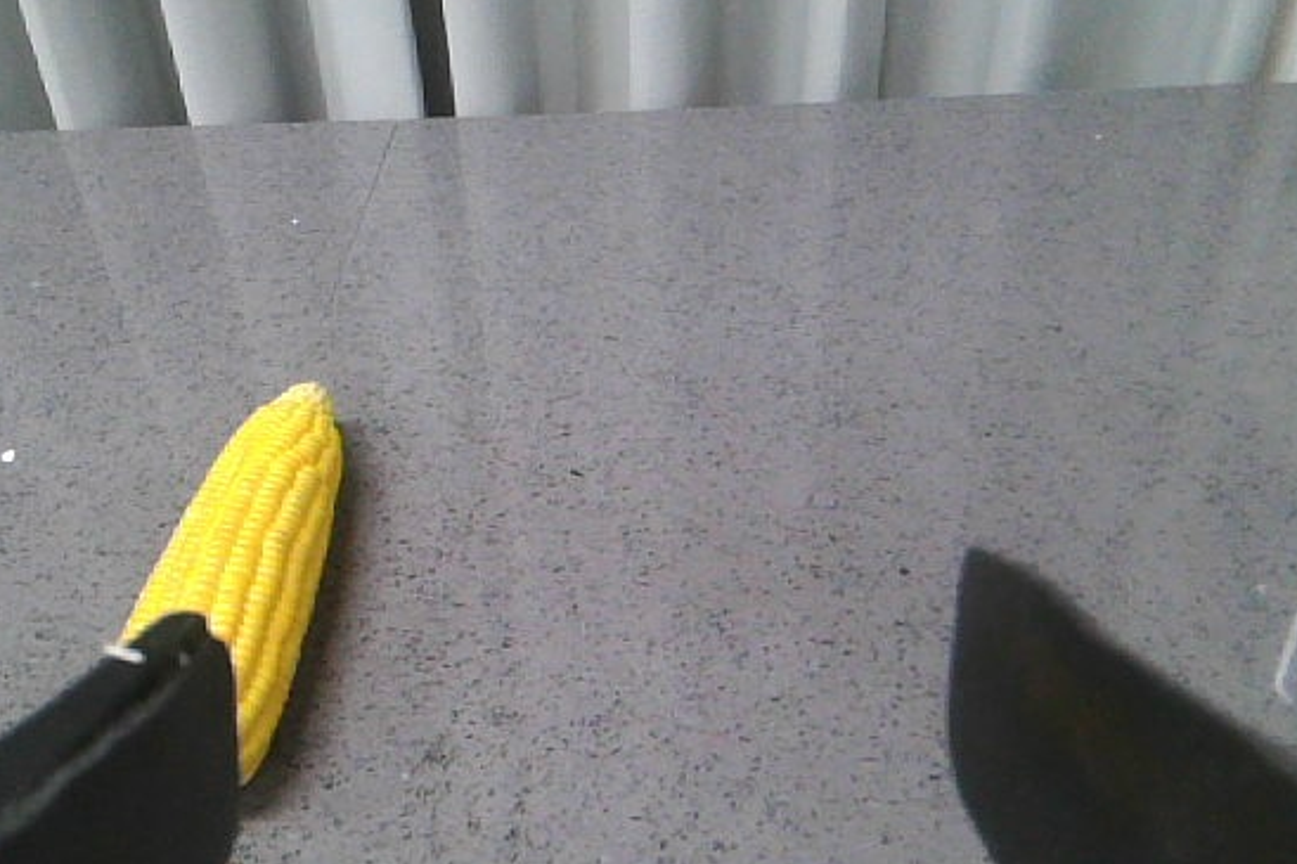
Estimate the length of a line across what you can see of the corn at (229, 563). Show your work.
Physical span: about 4.7 cm
Endpoints: (170, 541), (314, 596)
Apparent span = sqrt((314 - 170)^2 + (596 - 541)^2) = 154 px
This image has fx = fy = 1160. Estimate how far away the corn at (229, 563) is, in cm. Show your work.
Depth = focal length * physical span / apparent span = 1160 * 4.7 / 154 = 35.4 cm
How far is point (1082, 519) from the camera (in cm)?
41.6
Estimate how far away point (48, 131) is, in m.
0.754
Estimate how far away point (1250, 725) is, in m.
0.342
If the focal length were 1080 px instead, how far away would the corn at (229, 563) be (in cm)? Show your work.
Depth = focal length * physical span / apparent span = 1080 * 4.7 / 154 = 33.0 cm
